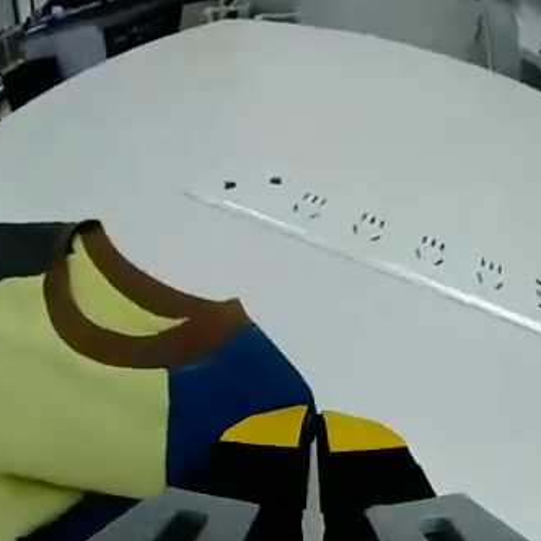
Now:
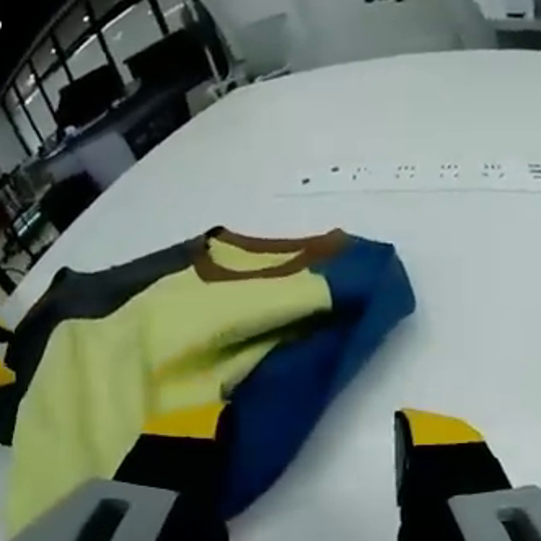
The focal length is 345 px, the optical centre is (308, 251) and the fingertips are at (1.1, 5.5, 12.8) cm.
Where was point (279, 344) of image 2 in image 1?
[82, 506]
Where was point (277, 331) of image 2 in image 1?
[78, 484]
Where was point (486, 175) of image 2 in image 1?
[480, 277]
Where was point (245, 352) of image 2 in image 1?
[39, 495]
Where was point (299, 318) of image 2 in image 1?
[112, 472]
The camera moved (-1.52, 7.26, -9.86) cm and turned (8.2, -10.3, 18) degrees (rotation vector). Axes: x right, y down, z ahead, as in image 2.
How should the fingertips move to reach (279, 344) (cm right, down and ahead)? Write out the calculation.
Same point in image 1: (82, 506)
Lens distortion: too large to triangulate
Depth ≈ 17.8 cm
Right of the camera ≈ -1.5 cm
Down from the camera ≈ 5.0 cm
Offset = (right, down, depth) − fingertips = (-1.5, 5.0, 17.8) − (1.1, 5.5, 12.8) = (-2.6, -0.5, 5.0) cm
Between the fingers? no
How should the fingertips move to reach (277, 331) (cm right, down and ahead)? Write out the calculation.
Same point in image 1: (78, 484)
Lens distortion: too large to triangulate
Depth ≈ 18.2 cm
Right of the camera = (x − centre x) × depth / focal length = (277 − 308) × 18.2 / 345 = -1.6 cm
Down from the camera = (y − centre y) × depth / focal length = (331 − 251) × 18.2 / 345 = 4.2 cm
Offset = (right, down, depth) − fingertips = (-1.6, 4.2, 18.2) − (1.1, 5.5, 12.8) = (-2.7, -1.3, 5.4) cm
Between the fingers? no
